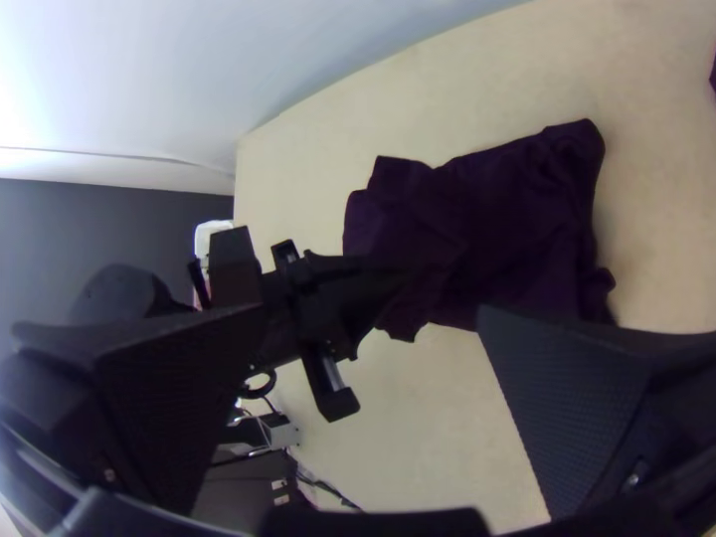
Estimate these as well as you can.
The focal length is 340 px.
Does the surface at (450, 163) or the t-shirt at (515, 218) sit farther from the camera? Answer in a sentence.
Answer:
The surface at (450, 163) lies farther out.
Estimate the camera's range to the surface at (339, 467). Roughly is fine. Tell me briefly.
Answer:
About 0.56 m from the camera.
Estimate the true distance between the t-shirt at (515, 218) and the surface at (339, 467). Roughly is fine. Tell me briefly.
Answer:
Just about 0.54 m.
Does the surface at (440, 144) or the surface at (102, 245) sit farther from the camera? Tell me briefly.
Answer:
the surface at (102, 245)
